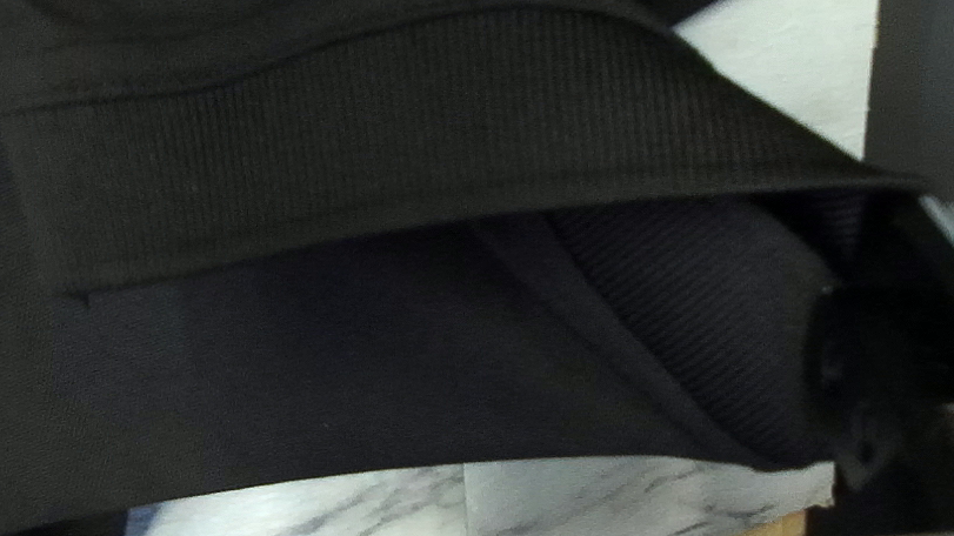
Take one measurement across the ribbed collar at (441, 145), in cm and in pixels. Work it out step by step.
Real size: about 2.5 cm
Opposite edges: (425, 19), (452, 221)
Apparent size = sqrt((452 - 425)^2 + (221 - 19)^2) = 204 px
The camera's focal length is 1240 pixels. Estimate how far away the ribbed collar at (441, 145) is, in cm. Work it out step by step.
Distance from the camera = focal length * real size / apparent size = 1240 * 2.5 / 204 = 15.2 cm
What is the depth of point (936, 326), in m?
0.132
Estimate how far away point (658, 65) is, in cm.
15.0
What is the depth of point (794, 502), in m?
0.486
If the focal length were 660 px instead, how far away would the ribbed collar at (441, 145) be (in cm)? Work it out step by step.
Distance from the camera = focal length * real size / apparent size = 660 * 2.5 / 204 = 8.1 cm
